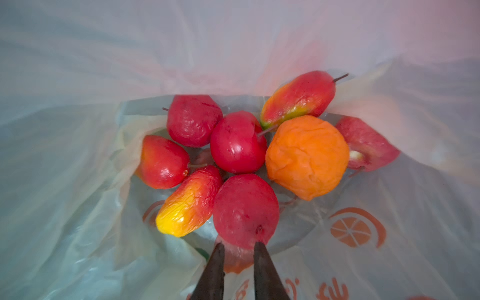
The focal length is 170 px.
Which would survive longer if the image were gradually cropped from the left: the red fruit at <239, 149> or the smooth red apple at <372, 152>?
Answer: the smooth red apple
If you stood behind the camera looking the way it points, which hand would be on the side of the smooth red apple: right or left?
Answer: right
